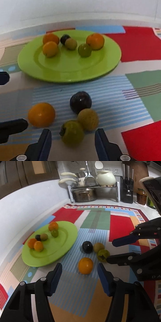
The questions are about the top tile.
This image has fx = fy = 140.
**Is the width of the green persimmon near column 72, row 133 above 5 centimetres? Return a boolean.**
False

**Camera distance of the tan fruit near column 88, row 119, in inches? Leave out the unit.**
6.2

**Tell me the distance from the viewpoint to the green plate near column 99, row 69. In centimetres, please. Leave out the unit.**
22.8

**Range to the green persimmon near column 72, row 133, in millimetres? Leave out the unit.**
143

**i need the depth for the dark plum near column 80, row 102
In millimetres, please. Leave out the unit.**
174

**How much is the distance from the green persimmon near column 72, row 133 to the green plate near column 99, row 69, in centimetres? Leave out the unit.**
12.9

